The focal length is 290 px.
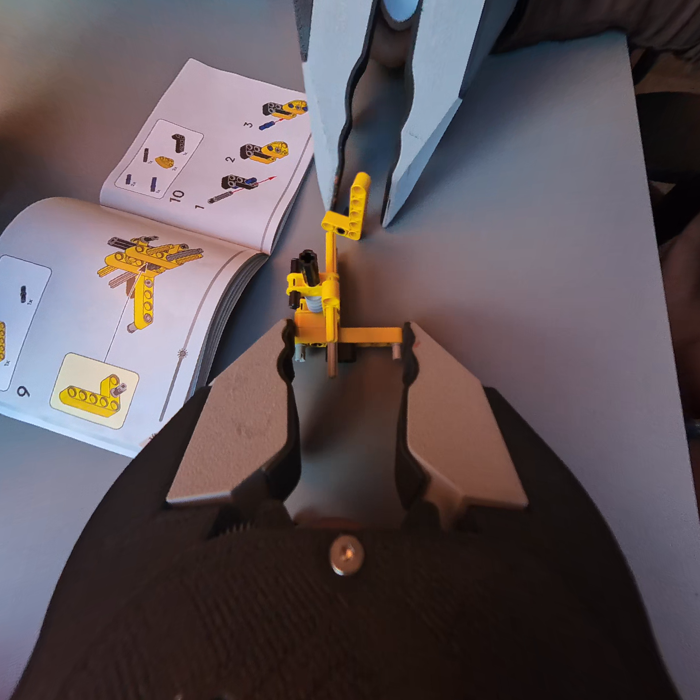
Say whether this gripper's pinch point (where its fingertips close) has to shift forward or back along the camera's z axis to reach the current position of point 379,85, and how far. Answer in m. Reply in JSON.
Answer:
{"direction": "forward", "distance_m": 0.049}

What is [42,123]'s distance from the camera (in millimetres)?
179

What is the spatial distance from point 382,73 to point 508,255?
0.513 ft

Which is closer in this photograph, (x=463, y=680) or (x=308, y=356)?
(x=463, y=680)

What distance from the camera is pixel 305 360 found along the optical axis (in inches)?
5.98

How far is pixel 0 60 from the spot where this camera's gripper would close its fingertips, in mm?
285

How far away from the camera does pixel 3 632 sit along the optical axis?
117 millimetres

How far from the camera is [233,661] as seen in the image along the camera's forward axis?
1.55 inches

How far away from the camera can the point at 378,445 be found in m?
0.14

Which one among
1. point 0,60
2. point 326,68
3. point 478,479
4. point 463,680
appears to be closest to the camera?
point 463,680

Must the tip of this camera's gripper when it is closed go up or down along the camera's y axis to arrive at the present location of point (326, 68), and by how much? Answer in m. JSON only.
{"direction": "up", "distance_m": 0.111}

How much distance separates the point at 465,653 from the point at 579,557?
0.03 meters

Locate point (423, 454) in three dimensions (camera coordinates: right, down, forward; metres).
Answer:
(0.018, 0.025, 0.071)

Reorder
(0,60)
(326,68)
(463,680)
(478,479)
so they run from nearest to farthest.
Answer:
(463,680) → (478,479) → (326,68) → (0,60)

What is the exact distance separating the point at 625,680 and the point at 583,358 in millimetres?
156

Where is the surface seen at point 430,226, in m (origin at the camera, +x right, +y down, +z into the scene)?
(0.048, -0.074, 0.176)

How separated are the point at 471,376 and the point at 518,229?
0.434 feet

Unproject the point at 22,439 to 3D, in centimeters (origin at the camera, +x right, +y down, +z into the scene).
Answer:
(-15.1, 4.1, 13.5)

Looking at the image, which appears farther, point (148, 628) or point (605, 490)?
point (605, 490)

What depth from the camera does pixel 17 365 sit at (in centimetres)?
12.1

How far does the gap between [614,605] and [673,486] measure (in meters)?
0.15

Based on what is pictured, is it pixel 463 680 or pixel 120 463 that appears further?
pixel 120 463

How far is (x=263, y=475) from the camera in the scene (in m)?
0.07

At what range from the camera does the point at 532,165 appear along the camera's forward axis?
0.19 meters

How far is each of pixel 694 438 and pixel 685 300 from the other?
99 mm

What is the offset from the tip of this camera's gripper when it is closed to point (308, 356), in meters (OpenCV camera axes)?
(-0.021, 0.018, 0.000)

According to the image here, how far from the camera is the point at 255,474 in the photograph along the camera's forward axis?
0.07 metres
